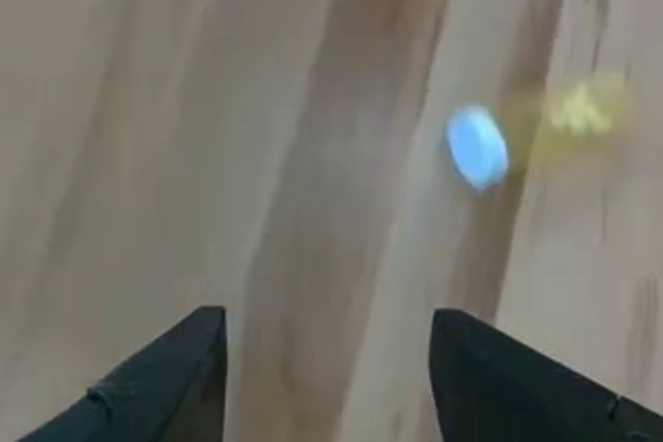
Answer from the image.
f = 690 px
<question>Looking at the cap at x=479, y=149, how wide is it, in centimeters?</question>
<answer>Roughly 2.0 cm.</answer>
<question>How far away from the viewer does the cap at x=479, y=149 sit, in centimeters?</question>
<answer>Roughly 23.7 cm.</answer>
